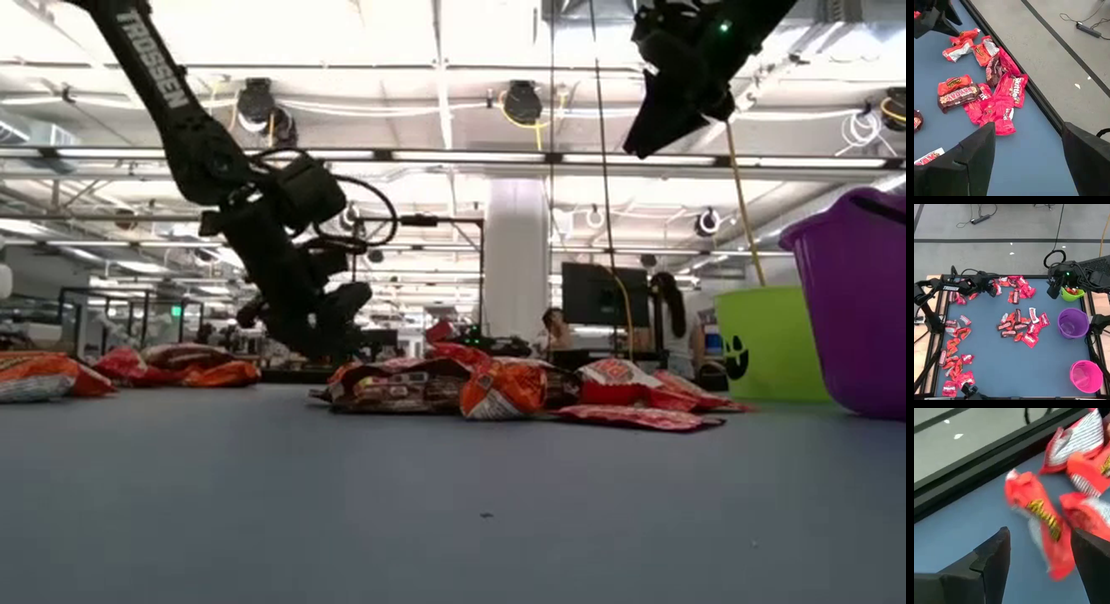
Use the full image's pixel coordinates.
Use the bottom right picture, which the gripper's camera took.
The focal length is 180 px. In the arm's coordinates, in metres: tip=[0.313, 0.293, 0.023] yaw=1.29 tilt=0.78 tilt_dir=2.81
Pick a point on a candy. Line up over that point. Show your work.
Candy: at (1040, 519)
Where the gripper would land: (1036, 545)
Offset right in the image ≈ 0.001 m
Offset up in the image ≈ 0.014 m
Image right, in the arm's axes = (cos(yaw), sin(yaw)) = (cos(1.29), sin(1.29)) = (0.277, 0.961)
Image up, in the arm's axes = (-sin(yaw), cos(yaw)) = (-0.961, 0.277)
Move = offset right × image right + offset up × image up = 0.001 × (0.277, 0.961) + 0.014 × (-0.961, 0.277) = (-0.013, 0.005) m
Goal = tip + move = (0.313, 0.293) + (-0.013, 0.005) = (0.300, 0.298) m
Length of the move = √((-0.013)² + 0.005²) = 0.014 m
Lined up before moving (within 0.02 m)? 0.014 < 0.02, so yes
